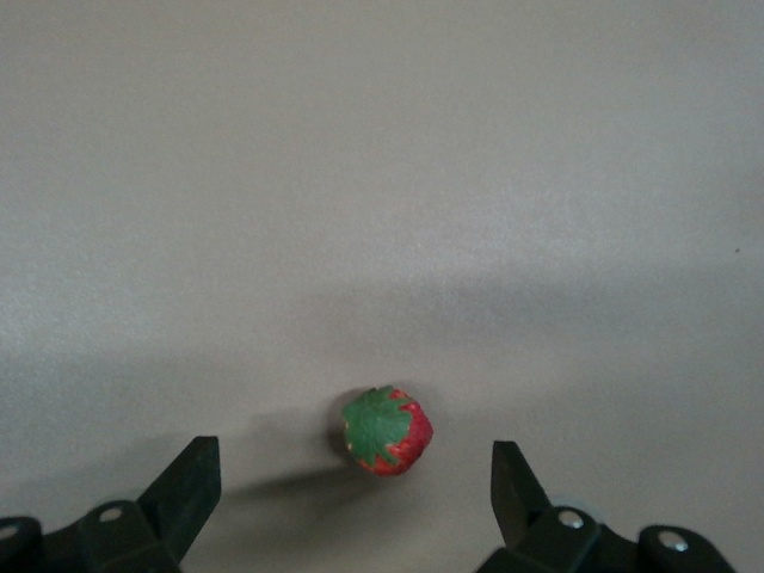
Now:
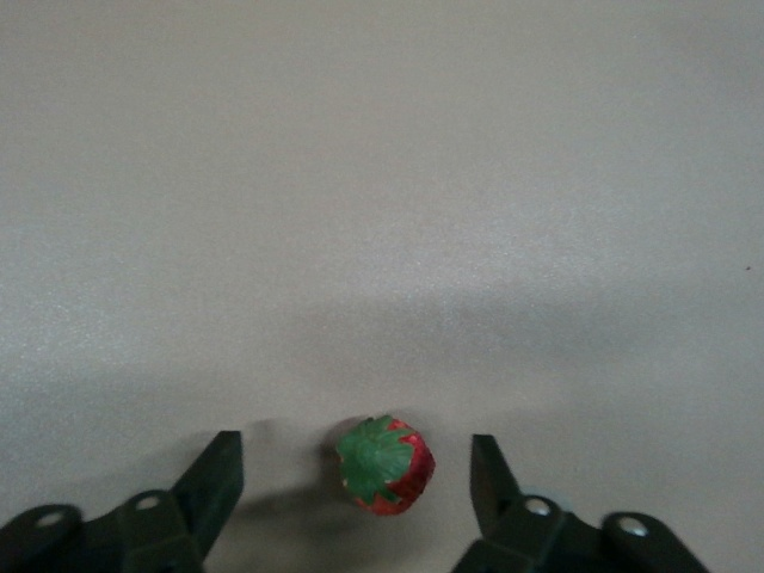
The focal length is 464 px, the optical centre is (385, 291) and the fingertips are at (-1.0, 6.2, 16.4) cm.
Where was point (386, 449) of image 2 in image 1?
[387, 416]
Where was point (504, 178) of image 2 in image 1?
[502, 163]
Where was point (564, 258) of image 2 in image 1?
[558, 240]
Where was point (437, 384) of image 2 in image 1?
[436, 358]
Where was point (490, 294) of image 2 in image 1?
[486, 274]
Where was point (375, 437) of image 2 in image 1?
[377, 405]
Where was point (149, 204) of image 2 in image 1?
[167, 189]
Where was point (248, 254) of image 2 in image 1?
[260, 237]
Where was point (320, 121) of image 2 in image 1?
[326, 108]
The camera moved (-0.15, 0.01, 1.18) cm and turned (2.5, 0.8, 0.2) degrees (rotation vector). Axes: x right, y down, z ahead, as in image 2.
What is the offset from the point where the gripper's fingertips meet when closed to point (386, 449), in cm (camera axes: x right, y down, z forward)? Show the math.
Match in image 1: (387, 416)
Lens distortion: small
With the camera's turn undone = (387, 416) rotated by (-2.5, -0.8, -0.2) degrees = (381, 438)
Shift in y = 438 - 449 = -11 px
Pixels from centre = 438 - 291 = 147 px
Depth = (focal length * move down - pixels from centre * move ahead) / shift = (464 * 0.01 - 147 * 1.18) / (-11) = (4.64 - 173.46) / (-11) = -168.82 / (-11) = 15.3 cm
Right of the camera = (x - centre x) * depth / focal length = (386 - 385) * 15.3 / 464 = 0.0 cm
Down from the camera = (y - centre y) * depth / focal length = (449 - 291) * 15.3 / 464 = 5.2 cm
Offset = (right, down, depth) - fingertips = (0.0, 5.2, 15.3) - (-1.0, 6.2, 16.4) = (1.0, -1.0, -1.1) cm
Would closing now pinch that exact spot? maybe
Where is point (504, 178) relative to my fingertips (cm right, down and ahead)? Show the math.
Match in image 1: (502, 163)
Lens distortion: small, but there's too little parallax to triangulate reliably
Depth ≈ 19.6 cm
Right of the camera = (x - centre x) * depth / focal length = (504 - 385) * 19.6 / 464 = 5.0 cm
Down from the camera = (y - centre y) * depth / focal length = (178 - 291) * 19.6 / 464 = -4.8 cm
Offset = (right, down, depth) - fingertips = (5.0, -4.8, 19.6) - (-1.0, 6.2, 16.4) = (6.0, -11.0, 3.2) cm
Would closing now pinch that exact spot? no
